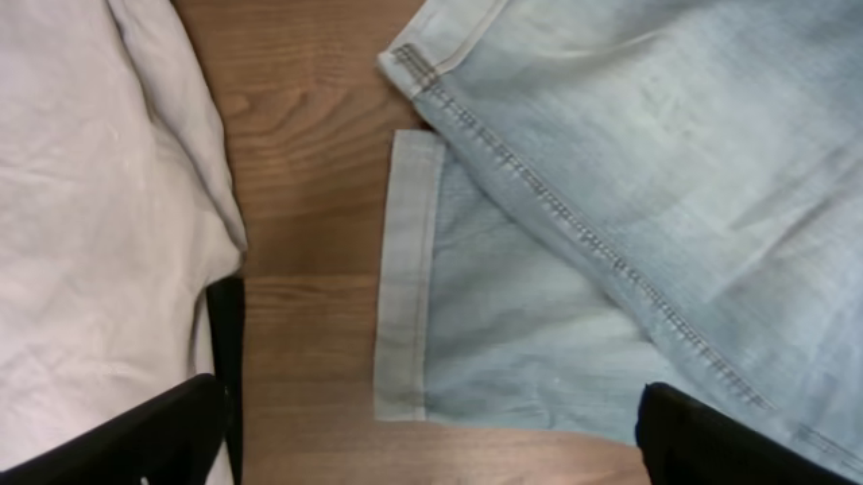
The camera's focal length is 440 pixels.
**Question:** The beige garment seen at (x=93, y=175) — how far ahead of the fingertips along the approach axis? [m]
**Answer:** 0.180 metres

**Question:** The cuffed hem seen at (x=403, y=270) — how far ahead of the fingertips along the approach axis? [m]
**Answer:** 0.193 metres

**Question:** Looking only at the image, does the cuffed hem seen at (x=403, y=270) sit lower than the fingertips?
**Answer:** no

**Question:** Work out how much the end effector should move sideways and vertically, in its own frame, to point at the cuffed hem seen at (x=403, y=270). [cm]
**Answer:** left: 2.0 centimetres, then down: 7.7 centimetres

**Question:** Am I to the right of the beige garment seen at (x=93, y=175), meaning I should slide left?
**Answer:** yes

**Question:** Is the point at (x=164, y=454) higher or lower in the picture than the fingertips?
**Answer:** lower

